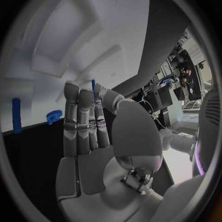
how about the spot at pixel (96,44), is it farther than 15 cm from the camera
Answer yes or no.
no
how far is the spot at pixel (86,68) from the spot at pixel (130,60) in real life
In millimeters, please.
97 mm
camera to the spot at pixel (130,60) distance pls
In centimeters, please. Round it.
12 cm
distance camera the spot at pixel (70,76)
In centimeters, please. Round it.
9 cm
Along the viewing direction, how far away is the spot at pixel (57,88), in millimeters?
93 mm
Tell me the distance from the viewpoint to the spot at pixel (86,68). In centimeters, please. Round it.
9 cm
